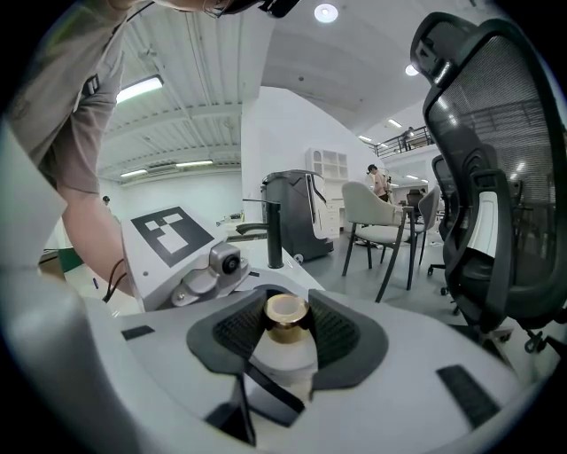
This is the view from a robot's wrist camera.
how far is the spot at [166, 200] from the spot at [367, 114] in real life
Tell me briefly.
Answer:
Approximately 8.59 m.
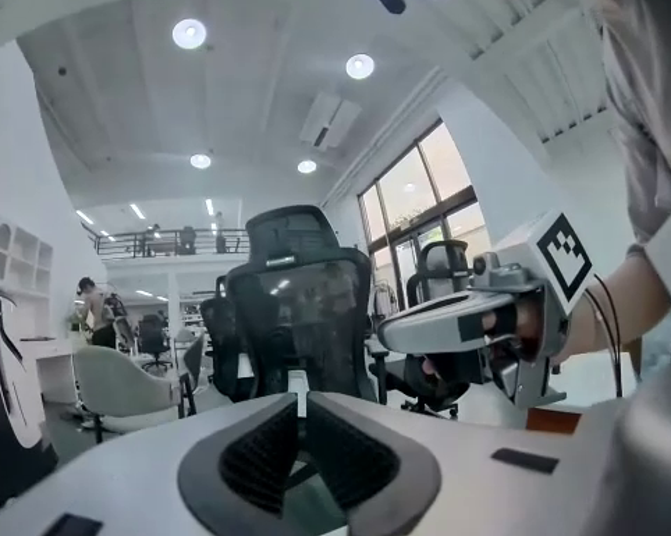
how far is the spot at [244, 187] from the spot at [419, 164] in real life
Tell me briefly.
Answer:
Approximately 4.52 m.
